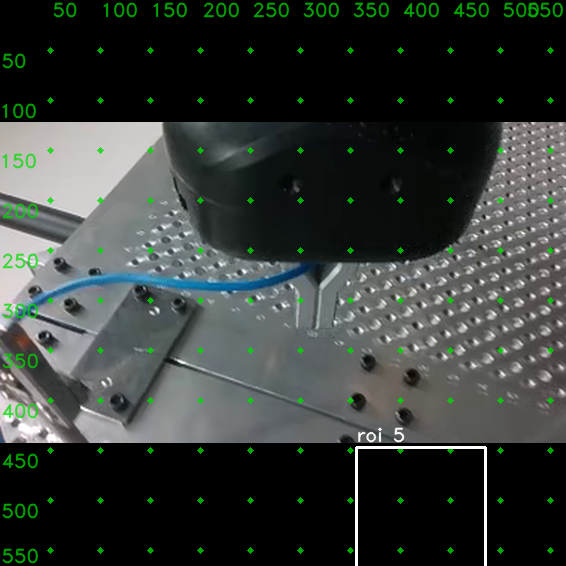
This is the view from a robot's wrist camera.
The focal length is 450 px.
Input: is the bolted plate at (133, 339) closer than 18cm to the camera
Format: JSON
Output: {"estimate": false}
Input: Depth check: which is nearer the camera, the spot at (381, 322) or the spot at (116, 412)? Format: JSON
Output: {"estimate": "spot at (116, 412)"}
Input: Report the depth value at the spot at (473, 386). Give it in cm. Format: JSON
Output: {"estimate_cm": 30.6}
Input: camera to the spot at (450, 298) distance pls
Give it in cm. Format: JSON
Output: {"estimate_cm": 35.2}
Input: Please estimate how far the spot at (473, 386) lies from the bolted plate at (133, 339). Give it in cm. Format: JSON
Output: {"estimate_cm": 23.2}
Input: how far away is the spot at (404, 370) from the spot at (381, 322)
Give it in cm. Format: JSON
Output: {"estimate_cm": 4.0}
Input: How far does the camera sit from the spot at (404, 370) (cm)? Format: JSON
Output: {"estimate_cm": 31.0}
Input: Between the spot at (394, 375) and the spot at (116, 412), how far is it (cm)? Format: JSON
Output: {"estimate_cm": 18.0}
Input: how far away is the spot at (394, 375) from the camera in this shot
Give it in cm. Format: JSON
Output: {"estimate_cm": 30.7}
